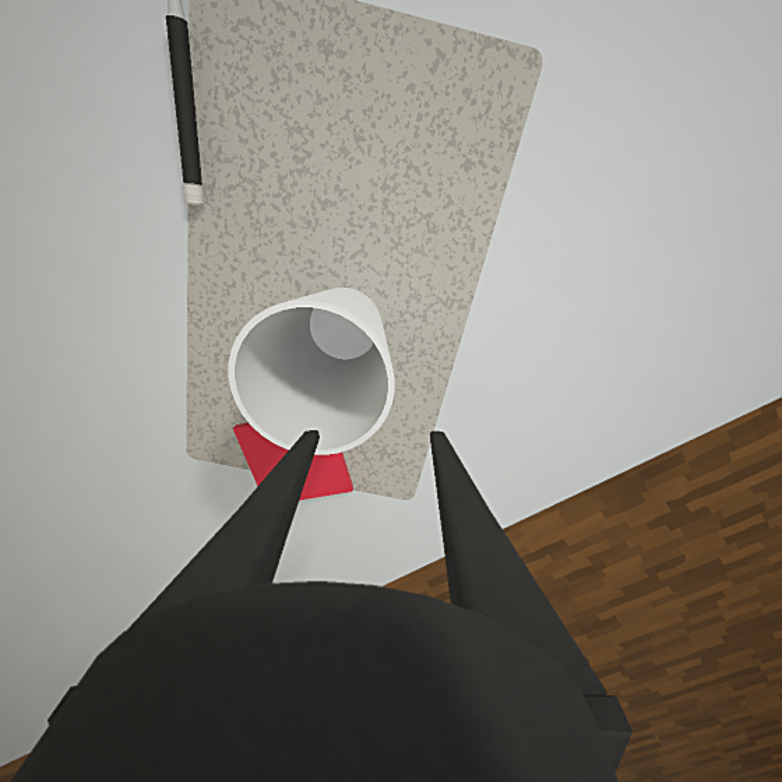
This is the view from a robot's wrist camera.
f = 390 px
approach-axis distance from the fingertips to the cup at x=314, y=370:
10.9 cm
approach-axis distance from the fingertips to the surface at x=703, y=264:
14.1 cm
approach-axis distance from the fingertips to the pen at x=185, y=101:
13.5 cm
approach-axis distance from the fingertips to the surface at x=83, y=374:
14.6 cm
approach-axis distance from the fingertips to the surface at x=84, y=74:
14.6 cm
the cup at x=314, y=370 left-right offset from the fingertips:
Left 4.7 cm
